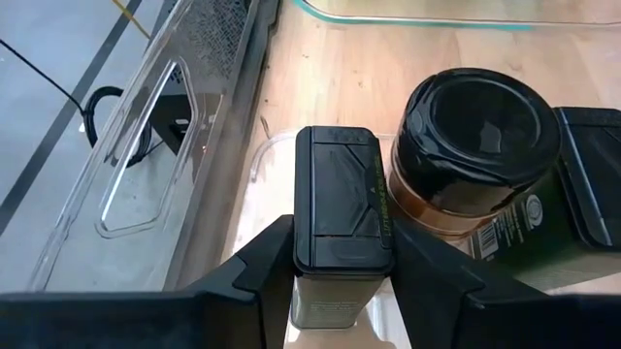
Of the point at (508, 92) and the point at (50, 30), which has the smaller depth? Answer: point at (508, 92)
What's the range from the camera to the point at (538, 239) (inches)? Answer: 4.6
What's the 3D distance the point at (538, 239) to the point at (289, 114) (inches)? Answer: 6.6
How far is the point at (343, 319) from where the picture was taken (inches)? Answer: 5.5
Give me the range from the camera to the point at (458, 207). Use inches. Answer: 3.5
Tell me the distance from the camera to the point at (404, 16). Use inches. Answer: 11.0
